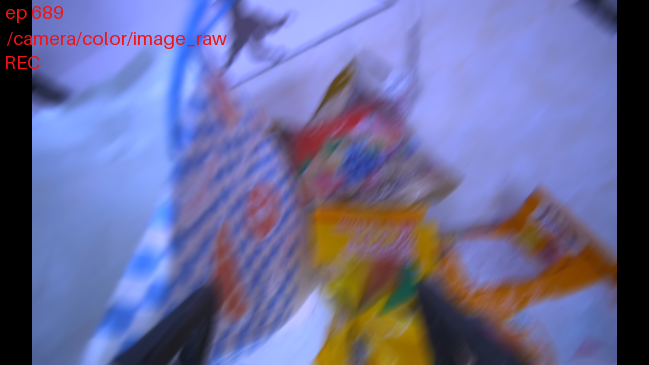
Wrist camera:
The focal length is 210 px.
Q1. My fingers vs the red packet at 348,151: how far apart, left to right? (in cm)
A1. Right by 4.8 centimeters.

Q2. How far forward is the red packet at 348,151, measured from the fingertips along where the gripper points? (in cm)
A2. 20.6 centimeters.

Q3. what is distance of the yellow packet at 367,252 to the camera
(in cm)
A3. 19.1 centimeters.

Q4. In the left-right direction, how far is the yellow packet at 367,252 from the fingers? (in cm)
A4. Right by 5.0 centimeters.

